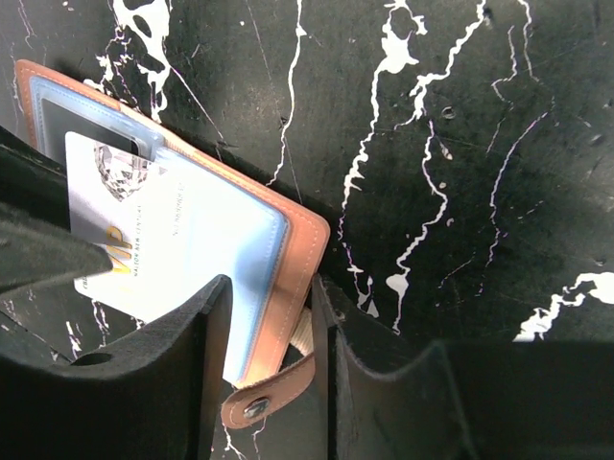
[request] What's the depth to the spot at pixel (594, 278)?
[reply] 10.7 cm.
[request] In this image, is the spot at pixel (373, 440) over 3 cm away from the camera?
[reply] Yes.
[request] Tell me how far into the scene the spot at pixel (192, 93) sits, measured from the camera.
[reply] 14.7 cm.
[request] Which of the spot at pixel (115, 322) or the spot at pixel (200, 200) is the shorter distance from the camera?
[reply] The spot at pixel (200, 200).
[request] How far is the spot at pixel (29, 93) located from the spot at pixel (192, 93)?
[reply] 10.0 cm.
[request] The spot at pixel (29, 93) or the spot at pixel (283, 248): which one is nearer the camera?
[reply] The spot at pixel (283, 248).
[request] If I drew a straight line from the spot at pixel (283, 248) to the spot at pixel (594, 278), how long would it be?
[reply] 8.9 cm.
